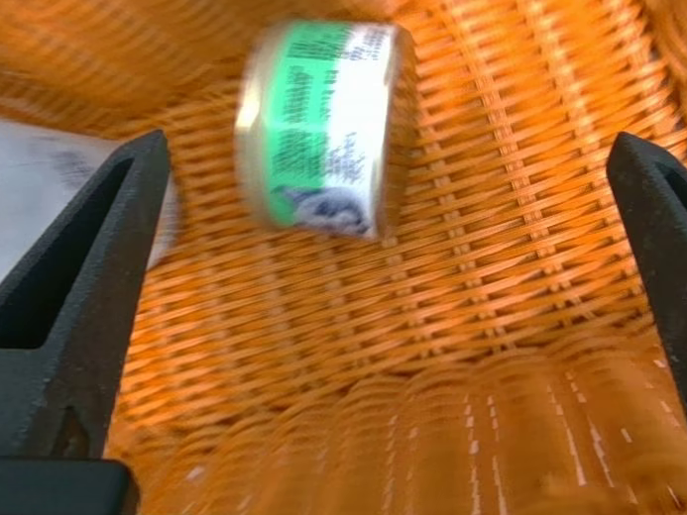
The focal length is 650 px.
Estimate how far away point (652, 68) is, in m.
0.207
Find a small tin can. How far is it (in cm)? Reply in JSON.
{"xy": [327, 110], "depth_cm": 17.2}
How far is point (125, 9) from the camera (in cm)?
20.9
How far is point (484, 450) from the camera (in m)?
0.171
